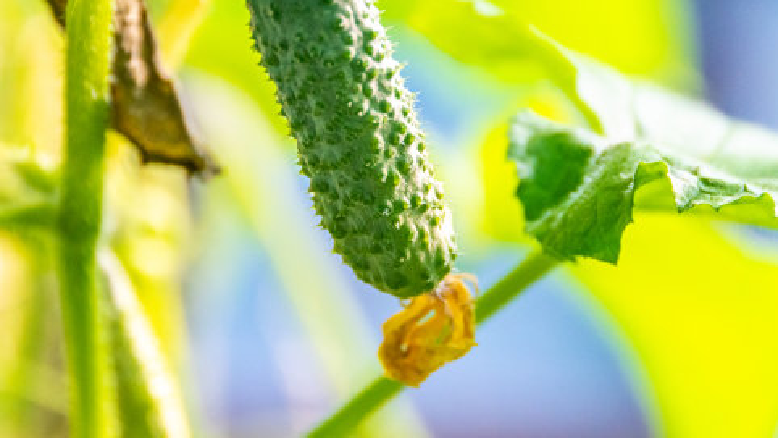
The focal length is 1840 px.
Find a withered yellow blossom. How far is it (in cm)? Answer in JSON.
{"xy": [430, 332], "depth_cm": 37.1}
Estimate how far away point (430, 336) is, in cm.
37.1
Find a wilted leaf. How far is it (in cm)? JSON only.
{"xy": [131, 23], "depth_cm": 38.9}
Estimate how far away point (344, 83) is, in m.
0.347
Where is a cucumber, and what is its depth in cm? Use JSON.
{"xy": [347, 104], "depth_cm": 34.6}
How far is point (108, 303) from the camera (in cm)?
38.9
